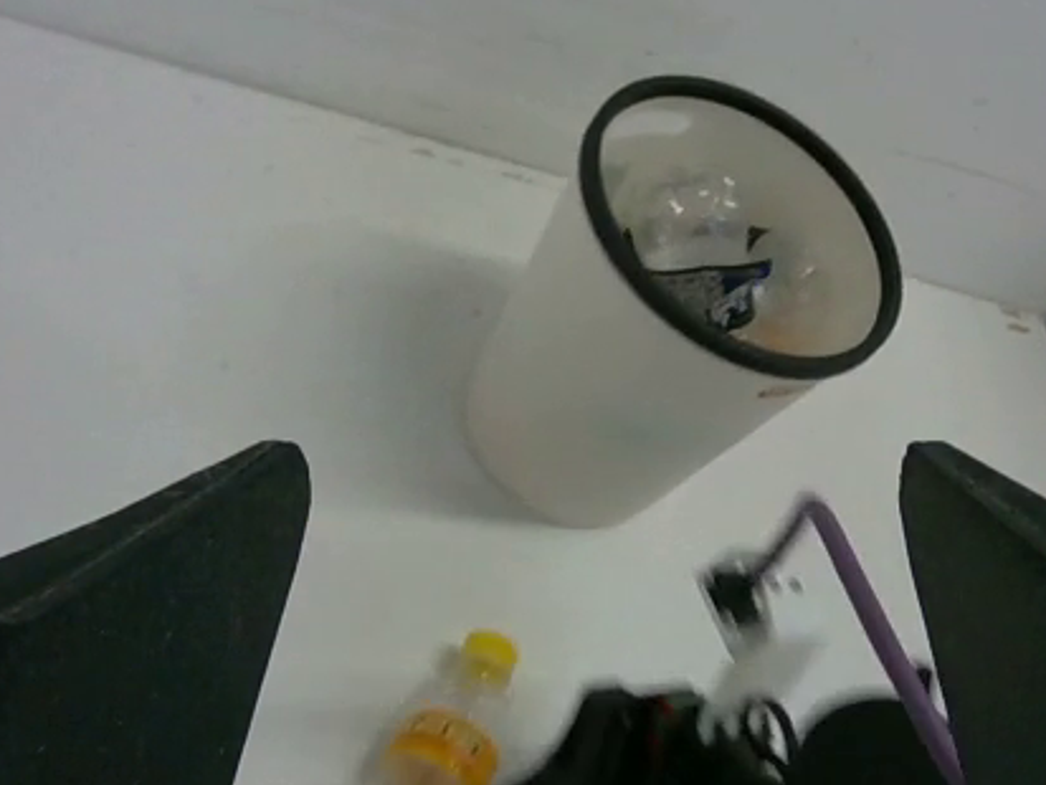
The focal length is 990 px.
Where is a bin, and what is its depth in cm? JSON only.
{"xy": [583, 416], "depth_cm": 53.1}
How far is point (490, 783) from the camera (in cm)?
49.5
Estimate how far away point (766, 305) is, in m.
0.57
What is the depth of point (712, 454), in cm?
55.5
